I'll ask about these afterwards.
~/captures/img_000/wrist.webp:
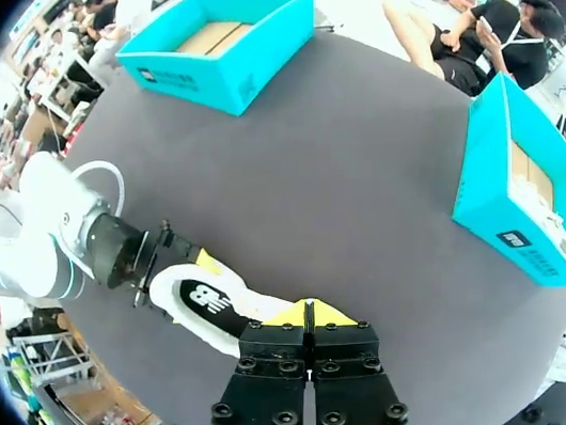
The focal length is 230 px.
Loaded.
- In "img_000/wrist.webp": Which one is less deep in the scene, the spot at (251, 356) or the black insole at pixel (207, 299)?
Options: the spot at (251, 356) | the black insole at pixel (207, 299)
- the spot at (251, 356)
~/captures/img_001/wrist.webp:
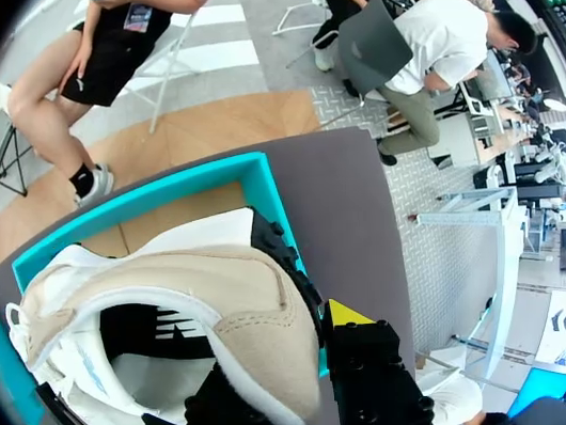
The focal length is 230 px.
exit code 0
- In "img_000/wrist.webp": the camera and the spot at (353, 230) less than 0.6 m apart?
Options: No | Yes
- Yes
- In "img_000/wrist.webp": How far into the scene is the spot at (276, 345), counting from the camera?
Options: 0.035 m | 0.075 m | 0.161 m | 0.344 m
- 0.075 m
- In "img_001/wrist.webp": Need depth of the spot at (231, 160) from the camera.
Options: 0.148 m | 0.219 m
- 0.219 m
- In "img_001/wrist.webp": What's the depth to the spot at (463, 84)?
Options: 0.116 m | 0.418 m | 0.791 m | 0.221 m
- 0.791 m
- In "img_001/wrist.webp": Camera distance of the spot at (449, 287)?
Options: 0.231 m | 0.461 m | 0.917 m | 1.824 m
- 1.824 m
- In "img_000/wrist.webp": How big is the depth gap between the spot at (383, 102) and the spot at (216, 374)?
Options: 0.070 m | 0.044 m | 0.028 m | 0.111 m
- 0.070 m
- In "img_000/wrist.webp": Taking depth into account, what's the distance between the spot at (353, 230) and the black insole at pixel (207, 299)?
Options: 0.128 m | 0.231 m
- 0.231 m
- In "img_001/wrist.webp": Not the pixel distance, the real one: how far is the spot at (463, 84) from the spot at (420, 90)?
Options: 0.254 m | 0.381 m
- 0.381 m
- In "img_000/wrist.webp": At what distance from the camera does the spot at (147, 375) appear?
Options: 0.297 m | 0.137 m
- 0.297 m
